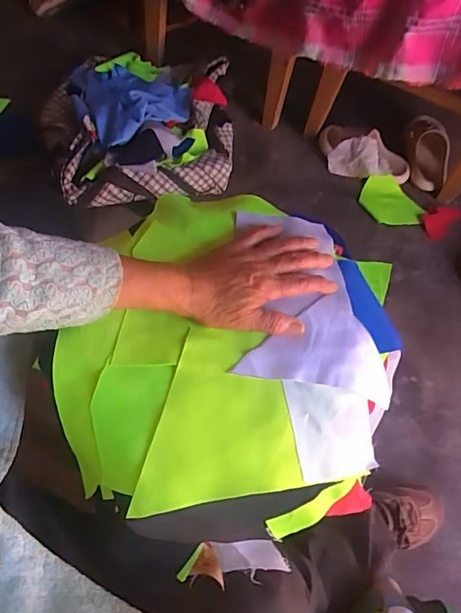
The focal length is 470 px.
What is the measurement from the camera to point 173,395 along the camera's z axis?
414 millimetres

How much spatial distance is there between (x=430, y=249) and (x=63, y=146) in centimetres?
83.2

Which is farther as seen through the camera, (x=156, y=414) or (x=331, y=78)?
(x=331, y=78)

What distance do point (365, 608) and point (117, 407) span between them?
16.06 inches

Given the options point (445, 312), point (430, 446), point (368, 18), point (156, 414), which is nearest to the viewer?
point (156, 414)

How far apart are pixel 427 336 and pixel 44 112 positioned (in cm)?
99.9

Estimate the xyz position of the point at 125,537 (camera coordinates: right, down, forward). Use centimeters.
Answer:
(-10.0, 21.8, 43.1)

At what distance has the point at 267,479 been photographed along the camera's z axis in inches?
15.90

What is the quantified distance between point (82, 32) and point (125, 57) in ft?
0.718

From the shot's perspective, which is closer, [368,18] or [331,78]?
[368,18]

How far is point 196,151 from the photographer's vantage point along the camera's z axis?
1.063 meters

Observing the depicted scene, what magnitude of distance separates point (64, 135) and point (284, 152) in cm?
51.2

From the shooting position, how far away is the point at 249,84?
1119mm

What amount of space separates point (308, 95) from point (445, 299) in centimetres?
73.9

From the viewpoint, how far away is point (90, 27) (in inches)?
47.12

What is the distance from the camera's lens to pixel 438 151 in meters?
1.134

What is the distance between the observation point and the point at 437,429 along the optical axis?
90.6 centimetres

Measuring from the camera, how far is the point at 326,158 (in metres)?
1.111

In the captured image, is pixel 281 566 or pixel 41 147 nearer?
pixel 281 566

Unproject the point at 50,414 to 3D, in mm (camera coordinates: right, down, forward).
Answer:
(-307, 185, 767)

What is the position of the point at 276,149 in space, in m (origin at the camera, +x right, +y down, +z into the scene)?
(0.107, -0.380, 1.135)

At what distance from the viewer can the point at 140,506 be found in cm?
39.4

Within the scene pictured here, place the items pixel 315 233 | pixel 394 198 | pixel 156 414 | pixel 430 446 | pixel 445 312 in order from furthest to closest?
pixel 394 198, pixel 445 312, pixel 430 446, pixel 315 233, pixel 156 414
